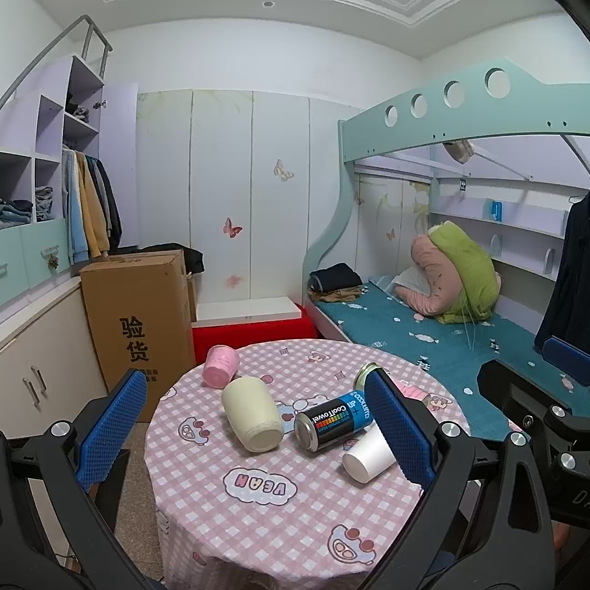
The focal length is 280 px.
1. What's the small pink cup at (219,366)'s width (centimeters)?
That'd be about 6.5 cm.
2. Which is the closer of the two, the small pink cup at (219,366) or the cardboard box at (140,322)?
Closer: the small pink cup
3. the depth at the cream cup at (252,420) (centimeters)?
The camera is 35.2 cm from the cream cup at (252,420).
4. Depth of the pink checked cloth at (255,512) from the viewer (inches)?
10.3 in, roughly.
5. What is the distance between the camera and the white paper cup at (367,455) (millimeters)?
Its depth is about 285 mm.
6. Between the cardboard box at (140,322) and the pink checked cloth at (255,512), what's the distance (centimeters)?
It comes to 100.0 cm.
